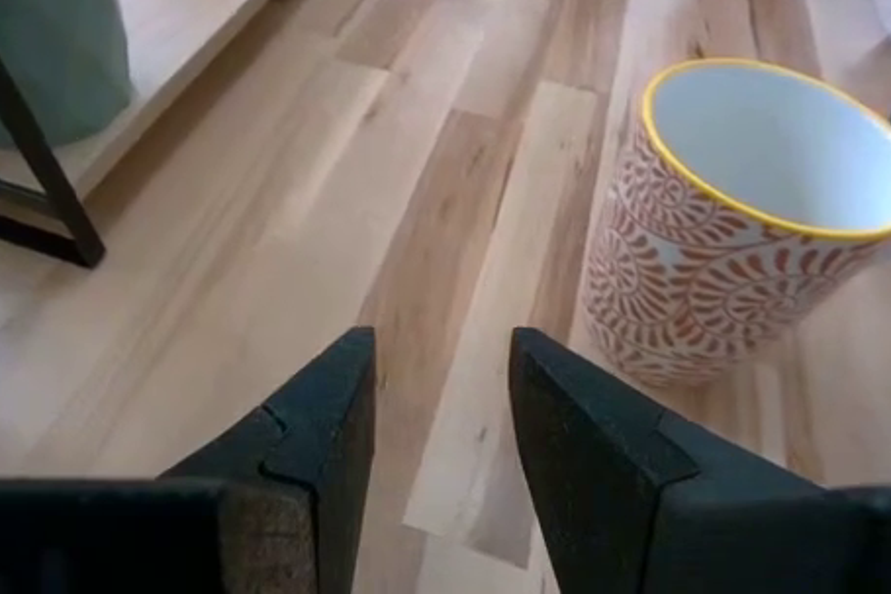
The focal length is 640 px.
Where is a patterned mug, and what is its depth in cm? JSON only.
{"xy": [774, 189], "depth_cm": 23.8}
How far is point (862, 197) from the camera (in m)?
0.21
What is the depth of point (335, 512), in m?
0.07
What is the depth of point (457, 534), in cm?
21.6
